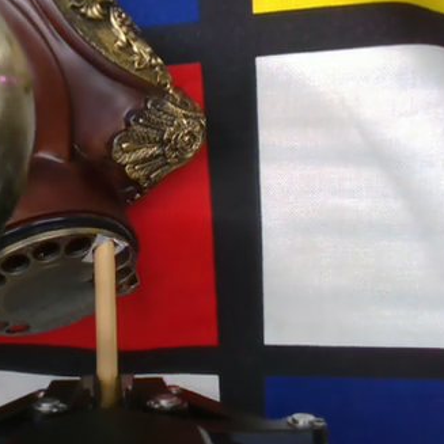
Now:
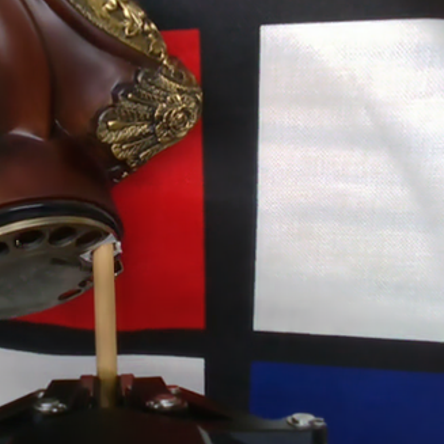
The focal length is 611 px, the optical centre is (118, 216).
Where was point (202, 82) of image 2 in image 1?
[205, 109]
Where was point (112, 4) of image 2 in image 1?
[122, 42]
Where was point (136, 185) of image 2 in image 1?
[148, 207]
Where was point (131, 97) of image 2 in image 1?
[141, 121]
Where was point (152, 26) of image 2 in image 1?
[159, 60]
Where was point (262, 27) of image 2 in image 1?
[257, 59]
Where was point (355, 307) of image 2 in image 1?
[359, 317]
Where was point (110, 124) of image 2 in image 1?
[124, 146]
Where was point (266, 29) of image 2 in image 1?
[261, 60]
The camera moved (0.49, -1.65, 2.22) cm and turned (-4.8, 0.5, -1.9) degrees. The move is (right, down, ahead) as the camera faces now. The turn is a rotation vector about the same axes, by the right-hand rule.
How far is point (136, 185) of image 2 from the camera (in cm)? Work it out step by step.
Match in image 1: (148, 207)
Lens distortion: small
Without the rotation = (148, 207) rotated by (4.8, -0.5, 1.9) degrees = (144, 157)
Disparity in y = 157 - 185 = -28 px
Pixels from centre = 157 - 216 = -59 px
Depth = (focal length * move down - pixels from centre * move ahead) / disparity = (611 * (-1.65) - (-59) * 2.22) / (-28) = (-1008.15 - (-130.98)) / (-28) = -877.17 / (-28) = 31.3 cm
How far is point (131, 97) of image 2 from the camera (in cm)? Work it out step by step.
Match in image 1: (141, 121)
Lens distortion: small
Without the rotation = (141, 121) rotated by (4.8, -0.5, 1.9) degrees = (140, 69)
Disparity in y = 69 - 97 = -28 px
Pixels from centre = 69 - 216 = -147 px
Depth = (focal length * move down - pixels from centre * move ahead) / disparity = (611 * (-1.65) - (-147) * 2.22) / (-28) = (-1008.15 - (-326.34)) / (-28) = -681.81 / (-28) = 24.4 cm
